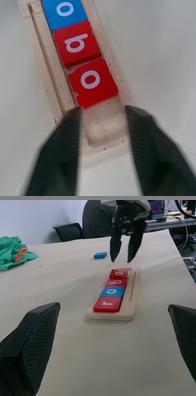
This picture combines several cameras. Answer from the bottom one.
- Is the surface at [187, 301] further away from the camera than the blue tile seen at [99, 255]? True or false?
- false
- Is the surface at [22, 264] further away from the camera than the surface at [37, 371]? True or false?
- true
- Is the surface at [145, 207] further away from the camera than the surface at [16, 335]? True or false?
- true
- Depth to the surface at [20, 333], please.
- 63 mm
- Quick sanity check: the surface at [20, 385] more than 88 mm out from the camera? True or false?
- false
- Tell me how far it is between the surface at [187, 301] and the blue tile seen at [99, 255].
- 280 mm
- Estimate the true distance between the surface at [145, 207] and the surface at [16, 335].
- 262 mm
